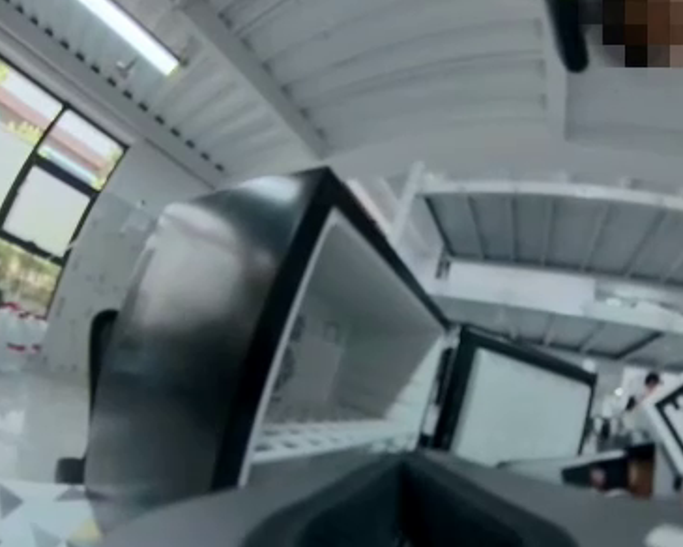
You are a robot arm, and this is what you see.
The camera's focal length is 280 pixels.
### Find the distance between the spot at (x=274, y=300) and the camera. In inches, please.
The depth is 7.3 inches.

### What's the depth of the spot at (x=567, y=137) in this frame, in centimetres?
About 136.1 centimetres.

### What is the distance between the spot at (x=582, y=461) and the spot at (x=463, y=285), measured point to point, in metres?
My estimate is 0.727 metres.

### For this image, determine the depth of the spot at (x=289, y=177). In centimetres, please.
The depth is 23.9 centimetres.

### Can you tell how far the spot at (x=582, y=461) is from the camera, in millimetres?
I'd estimate 123 millimetres.

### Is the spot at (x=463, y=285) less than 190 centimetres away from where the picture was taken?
Yes

